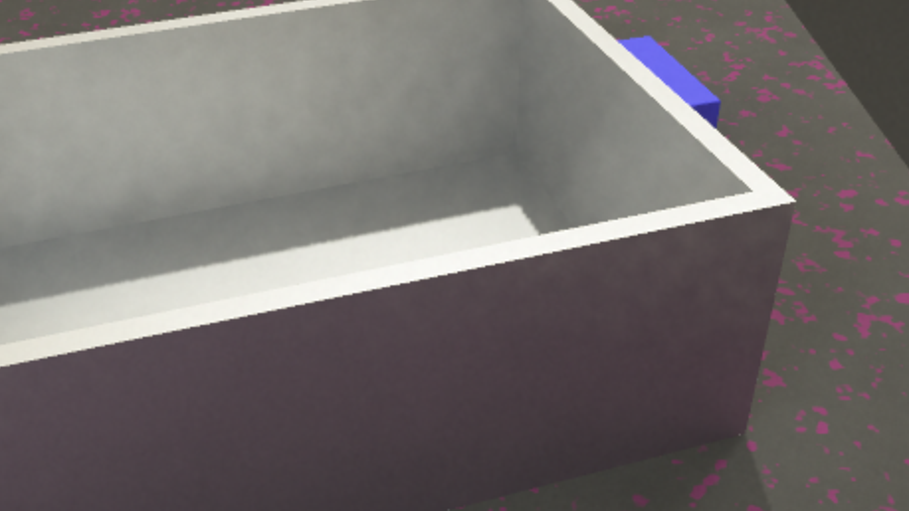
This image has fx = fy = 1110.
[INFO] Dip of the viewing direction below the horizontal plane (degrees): 36°
